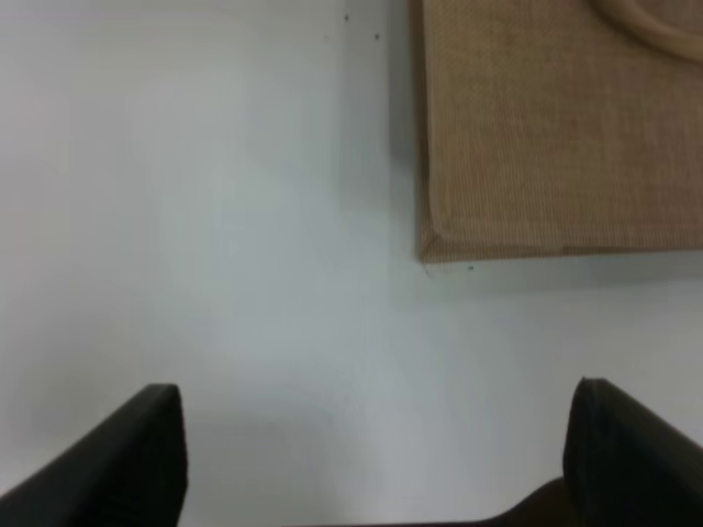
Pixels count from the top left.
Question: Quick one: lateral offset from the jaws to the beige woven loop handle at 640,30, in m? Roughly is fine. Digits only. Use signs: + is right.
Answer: 0.16

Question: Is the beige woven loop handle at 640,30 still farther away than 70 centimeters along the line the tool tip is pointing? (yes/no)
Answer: No.

